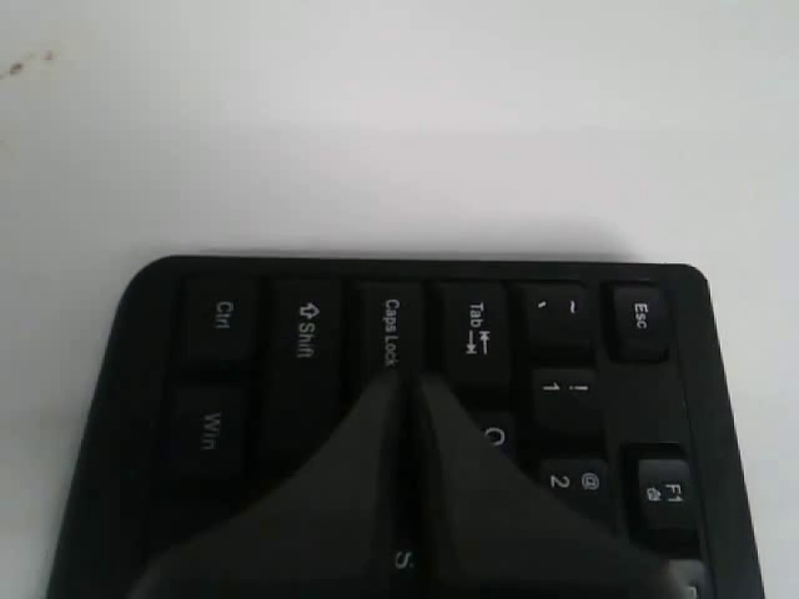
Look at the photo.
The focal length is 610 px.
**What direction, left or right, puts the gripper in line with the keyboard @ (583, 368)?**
right

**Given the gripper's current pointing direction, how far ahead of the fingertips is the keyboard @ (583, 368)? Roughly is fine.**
2 cm

